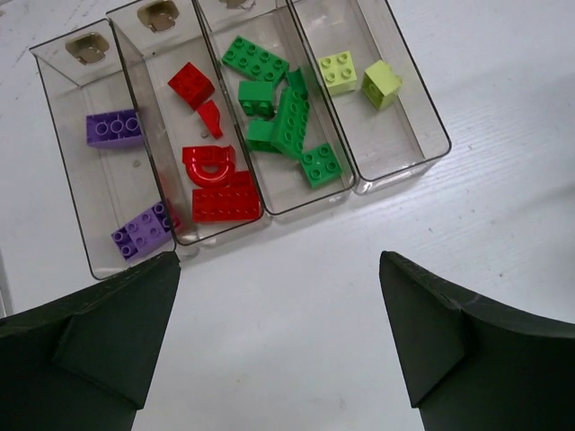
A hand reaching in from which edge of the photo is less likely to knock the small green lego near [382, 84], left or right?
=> left
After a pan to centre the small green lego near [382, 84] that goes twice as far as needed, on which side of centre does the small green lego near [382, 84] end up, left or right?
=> left
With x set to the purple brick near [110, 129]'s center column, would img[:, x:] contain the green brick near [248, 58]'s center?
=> yes
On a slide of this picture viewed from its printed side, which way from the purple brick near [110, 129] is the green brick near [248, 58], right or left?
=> right
